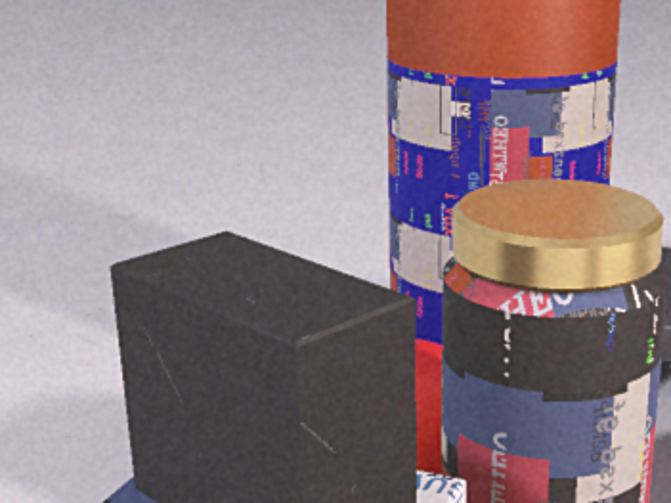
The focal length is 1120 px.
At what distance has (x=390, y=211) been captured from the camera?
44.2 cm

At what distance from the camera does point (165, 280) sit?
0.234 meters

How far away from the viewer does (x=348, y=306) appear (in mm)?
218

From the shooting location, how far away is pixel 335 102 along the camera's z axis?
1.079m

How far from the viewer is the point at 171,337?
0.768 ft

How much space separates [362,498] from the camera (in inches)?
8.87
